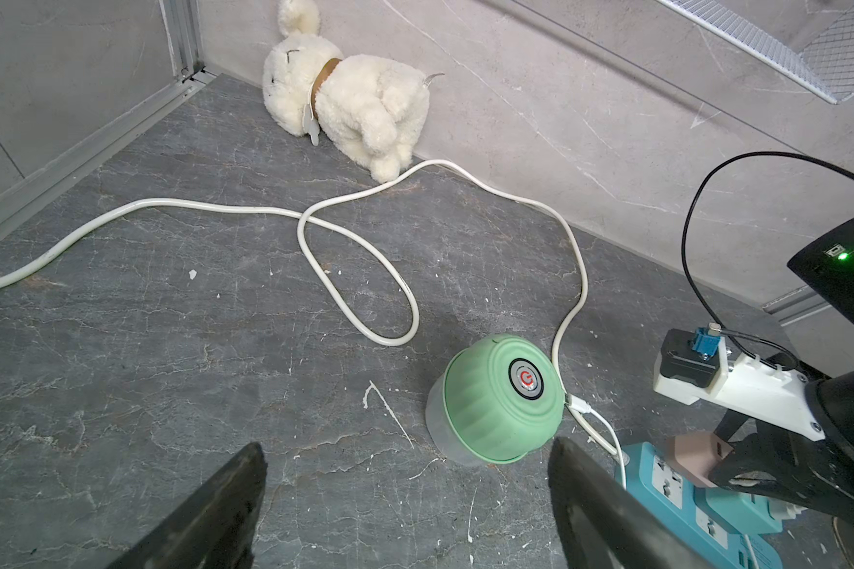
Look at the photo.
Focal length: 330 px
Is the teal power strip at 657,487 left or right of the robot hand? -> Easy: right.
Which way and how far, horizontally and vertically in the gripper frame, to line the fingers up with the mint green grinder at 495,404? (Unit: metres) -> It's 0.060 metres to the right and 0.088 metres down.
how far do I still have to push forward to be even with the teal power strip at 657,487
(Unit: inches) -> 5.4 inches from the fingertips.
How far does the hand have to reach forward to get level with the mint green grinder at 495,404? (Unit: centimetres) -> Roughly 10.4 centimetres.
